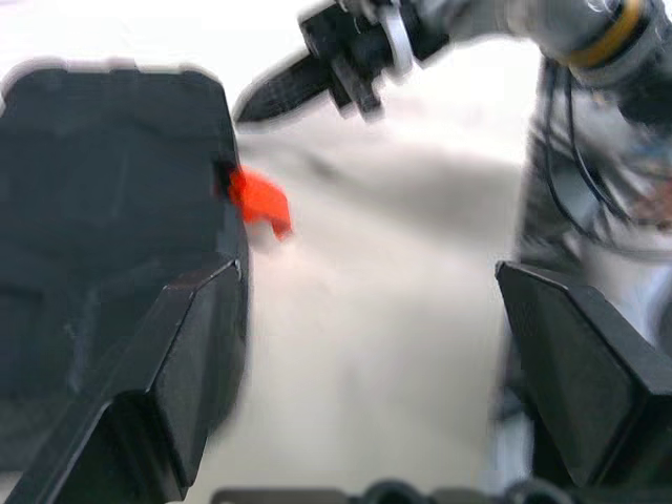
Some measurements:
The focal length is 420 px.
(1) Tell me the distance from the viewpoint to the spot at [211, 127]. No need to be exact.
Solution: 23 centimetres or so.
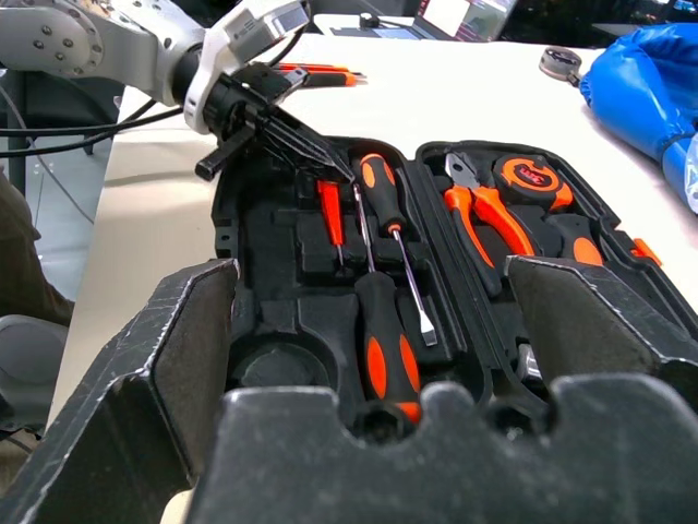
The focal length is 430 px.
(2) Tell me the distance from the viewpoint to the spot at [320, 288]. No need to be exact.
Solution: 25 centimetres or so.
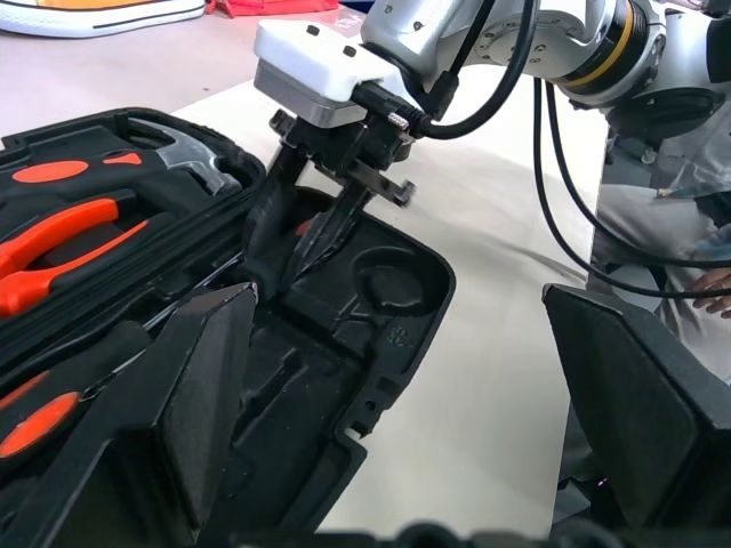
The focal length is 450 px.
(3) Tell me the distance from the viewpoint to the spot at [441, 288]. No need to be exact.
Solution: 25 centimetres or so.
